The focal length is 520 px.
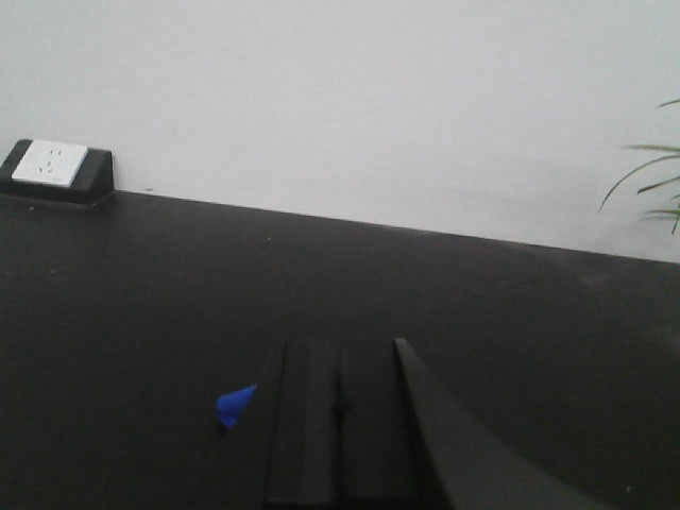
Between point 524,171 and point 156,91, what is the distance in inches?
23.55

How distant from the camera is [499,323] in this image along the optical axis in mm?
628

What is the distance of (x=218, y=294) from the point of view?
1.982 ft

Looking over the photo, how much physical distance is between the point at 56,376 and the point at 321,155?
53.4 cm

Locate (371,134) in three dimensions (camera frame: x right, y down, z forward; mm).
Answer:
(52, -166, 842)

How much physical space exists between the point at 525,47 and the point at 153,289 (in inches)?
24.24

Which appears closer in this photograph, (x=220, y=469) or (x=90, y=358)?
(x=220, y=469)

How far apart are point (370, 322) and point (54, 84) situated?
2.055 ft

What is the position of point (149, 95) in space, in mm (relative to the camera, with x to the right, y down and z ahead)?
(-297, -223, 828)

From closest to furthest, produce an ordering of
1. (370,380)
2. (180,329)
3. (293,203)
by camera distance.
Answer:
(370,380) < (180,329) < (293,203)

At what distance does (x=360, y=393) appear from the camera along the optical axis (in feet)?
0.33

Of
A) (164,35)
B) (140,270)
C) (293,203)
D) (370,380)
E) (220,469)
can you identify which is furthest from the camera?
(293,203)

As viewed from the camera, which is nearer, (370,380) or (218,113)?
(370,380)

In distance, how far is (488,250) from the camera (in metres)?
0.86

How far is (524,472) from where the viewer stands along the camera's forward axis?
72 millimetres

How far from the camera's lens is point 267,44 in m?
0.78

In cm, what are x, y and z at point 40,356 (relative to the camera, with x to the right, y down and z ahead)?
(-25.6, 10.2, 45.6)

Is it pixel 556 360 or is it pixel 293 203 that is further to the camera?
pixel 293 203

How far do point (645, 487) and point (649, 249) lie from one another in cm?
61.5

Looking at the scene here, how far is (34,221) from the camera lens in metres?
0.73

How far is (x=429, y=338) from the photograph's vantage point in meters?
0.57

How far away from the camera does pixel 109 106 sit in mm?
838

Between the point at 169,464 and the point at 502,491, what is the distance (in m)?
0.35
